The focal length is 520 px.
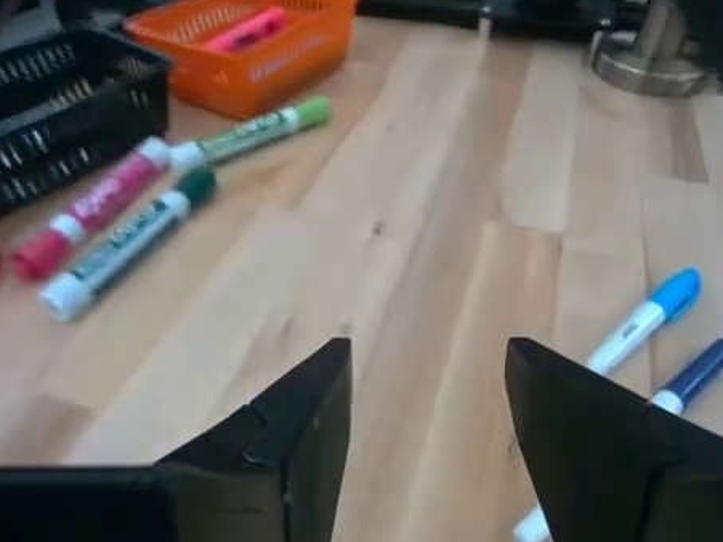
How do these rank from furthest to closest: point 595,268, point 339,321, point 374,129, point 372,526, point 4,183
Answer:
point 374,129 > point 4,183 > point 595,268 > point 339,321 > point 372,526

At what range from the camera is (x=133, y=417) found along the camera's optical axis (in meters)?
0.22

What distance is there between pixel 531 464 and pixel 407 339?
0.15 meters

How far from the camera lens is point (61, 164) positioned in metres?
0.32

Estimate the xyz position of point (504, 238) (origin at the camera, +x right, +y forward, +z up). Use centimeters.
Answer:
(8.1, 29.1, 1.9)

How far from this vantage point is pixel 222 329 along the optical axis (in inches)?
9.87

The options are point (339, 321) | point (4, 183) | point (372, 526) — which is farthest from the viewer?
point (4, 183)

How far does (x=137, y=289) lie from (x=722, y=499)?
0.883 ft

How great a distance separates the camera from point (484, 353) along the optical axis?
235 millimetres

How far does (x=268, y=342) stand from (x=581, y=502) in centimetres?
18.6

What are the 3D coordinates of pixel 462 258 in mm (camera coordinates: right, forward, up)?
(55, 280, 7)

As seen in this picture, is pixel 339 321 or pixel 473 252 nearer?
pixel 339 321

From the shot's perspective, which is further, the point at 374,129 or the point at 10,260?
the point at 374,129

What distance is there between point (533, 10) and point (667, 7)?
0.415 feet

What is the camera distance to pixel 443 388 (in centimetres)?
22.3

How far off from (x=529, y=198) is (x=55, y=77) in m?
0.35

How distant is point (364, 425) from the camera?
0.21 meters

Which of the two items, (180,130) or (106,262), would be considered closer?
(106,262)

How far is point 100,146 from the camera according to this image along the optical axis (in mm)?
339

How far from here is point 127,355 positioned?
0.24 meters

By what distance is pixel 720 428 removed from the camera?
0.668 ft

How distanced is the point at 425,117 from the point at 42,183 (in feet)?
0.85

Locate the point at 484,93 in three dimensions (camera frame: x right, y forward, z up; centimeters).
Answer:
(10.0, 41.6, 14.3)
